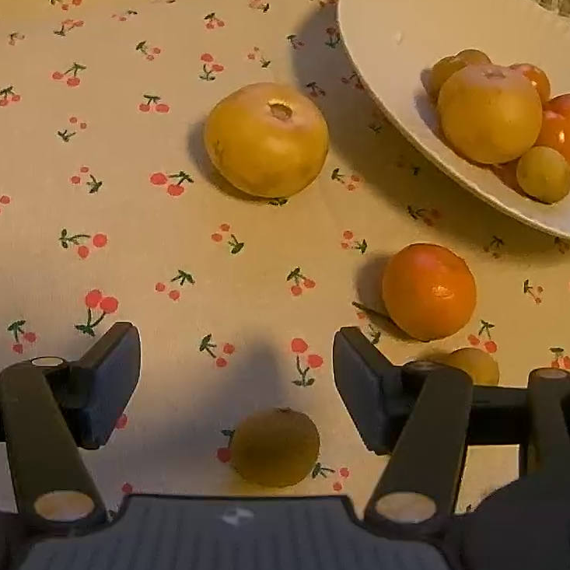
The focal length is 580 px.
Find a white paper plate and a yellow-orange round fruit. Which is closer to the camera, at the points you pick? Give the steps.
White paper plate: pixel (407, 15), depth ≈ 31.8 cm
Yellow-orange round fruit: pixel (428, 281), depth ≈ 20.3 cm
Depths: 20.3 < 31.8
Closer to the camera: yellow-orange round fruit
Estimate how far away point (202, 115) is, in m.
0.269
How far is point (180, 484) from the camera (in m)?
0.168
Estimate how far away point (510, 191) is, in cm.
24.7
